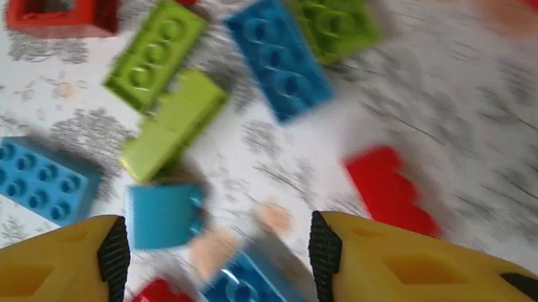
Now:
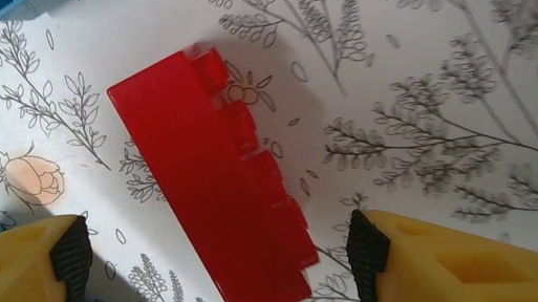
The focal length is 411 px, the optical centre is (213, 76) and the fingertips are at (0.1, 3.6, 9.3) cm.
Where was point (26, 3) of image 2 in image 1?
[289, 120]
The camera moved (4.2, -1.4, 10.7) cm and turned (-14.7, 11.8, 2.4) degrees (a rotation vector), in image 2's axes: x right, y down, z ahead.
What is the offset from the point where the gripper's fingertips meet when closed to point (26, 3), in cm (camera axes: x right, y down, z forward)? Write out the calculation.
Same point in image 1: (289, 120)
Lens distortion: small
With the camera's turn undone = (289, 120) rotated by (14.7, -11.8, -2.4) degrees = (203, 12)
Disparity in x = 203 - 26 = 177 px
Pixels from centre = 203 - 213 = -10 px
Depth = (focal length * move right - pixels from centre * move ahead) / disparity = (411 * 4.2 - (-10) * 10.7) / 177 = (1726.2 - (-107)) / 177 = 1833.2 / 177 = 10.4 cm
Right of the camera = (x - centre x) * depth / focal length = (26 - 213) * 10.4 / 411 = -4.7 cm
Down from the camera = (y - centre y) * depth / focal length = (3 - 76) * 10.4 / 411 = -1.8 cm
Offset = (right, down, depth) - fingertips = (-4.7, -1.8, 10.4) - (0.1, 3.6, 9.3) = (-4.8, -5.4, 1.1) cm
Between the fingers? no
